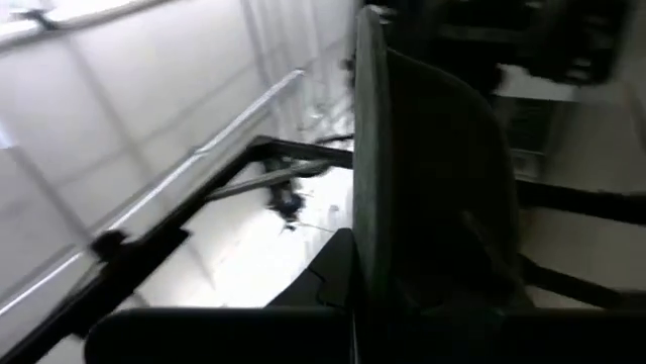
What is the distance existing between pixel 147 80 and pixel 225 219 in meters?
1.264

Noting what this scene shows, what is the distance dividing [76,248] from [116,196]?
1.144 feet

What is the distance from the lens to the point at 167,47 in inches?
82.40

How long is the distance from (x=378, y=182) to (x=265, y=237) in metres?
3.327

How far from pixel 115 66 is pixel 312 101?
2.127m

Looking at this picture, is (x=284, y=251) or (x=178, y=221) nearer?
(x=178, y=221)

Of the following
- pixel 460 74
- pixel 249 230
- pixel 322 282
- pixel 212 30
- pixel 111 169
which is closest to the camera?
pixel 322 282

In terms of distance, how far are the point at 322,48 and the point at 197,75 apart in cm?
175.6

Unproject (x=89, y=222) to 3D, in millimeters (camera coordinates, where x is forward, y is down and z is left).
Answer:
(1835, 216, 1338)

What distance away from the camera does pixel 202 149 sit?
246.8cm

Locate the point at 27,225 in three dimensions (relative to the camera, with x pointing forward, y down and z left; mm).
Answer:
(1569, 200, 1446)

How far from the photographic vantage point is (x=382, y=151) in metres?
0.079

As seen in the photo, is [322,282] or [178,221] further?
[178,221]

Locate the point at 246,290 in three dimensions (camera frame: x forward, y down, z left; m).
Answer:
(3.149, 1.024, 0.749)

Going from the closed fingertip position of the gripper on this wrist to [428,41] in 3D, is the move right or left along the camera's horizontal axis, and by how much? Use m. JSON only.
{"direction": "right", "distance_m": 0.063}

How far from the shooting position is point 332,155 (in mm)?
800

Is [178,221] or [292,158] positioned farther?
[292,158]

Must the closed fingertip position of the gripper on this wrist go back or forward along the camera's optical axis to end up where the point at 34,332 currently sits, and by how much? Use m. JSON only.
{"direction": "forward", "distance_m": 0.380}

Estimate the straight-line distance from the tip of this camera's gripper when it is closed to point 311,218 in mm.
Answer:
3647

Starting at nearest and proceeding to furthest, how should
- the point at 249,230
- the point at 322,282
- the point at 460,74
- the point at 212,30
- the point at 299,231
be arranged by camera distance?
1. the point at 322,282
2. the point at 460,74
3. the point at 212,30
4. the point at 249,230
5. the point at 299,231

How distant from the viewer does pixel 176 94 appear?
221.3 centimetres

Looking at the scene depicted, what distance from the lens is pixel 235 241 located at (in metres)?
2.946

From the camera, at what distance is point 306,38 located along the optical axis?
3.396 m

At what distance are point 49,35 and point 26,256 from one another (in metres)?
1.081

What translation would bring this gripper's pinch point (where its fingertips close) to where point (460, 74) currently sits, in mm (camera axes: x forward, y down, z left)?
(141, -104, -95)

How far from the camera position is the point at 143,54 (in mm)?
1964

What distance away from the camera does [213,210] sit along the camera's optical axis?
2.685 m
